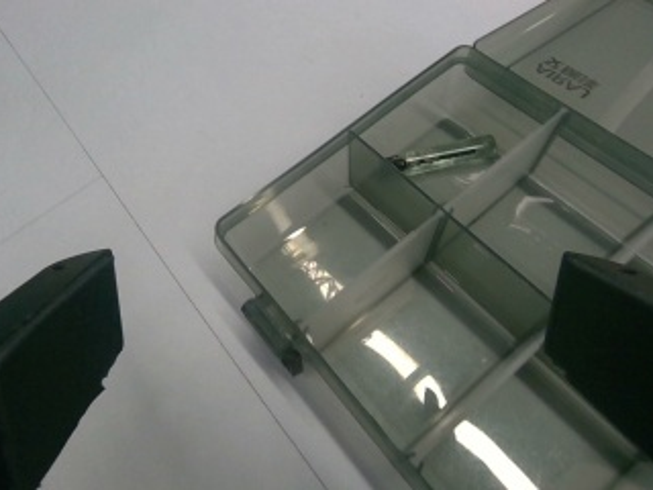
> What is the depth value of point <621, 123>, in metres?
Around 0.208 m.
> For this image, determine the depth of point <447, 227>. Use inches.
Around 6.2 in.
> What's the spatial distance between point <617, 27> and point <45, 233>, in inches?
Around 11.8 in.
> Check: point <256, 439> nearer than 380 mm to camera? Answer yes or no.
Yes.
